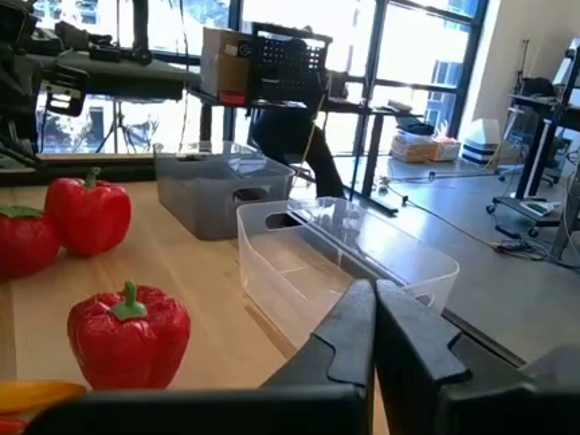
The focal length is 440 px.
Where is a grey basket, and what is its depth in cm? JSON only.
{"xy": [224, 187], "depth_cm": 51.6}
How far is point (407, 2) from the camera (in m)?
4.58
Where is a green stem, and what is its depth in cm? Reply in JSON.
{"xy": [129, 309], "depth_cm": 27.3}
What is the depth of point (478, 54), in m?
5.13
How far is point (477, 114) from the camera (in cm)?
531.8
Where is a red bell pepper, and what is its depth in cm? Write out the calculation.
Location: (15, 236)
Edges: (16, 207), (16, 277)
Span in pixels = 277 - 207 = 70 px
Actual span ≈ 6.4 cm
Depth = focal length · actual span / span in pixels = 440 · 6.4 / 70 = 40.2 cm
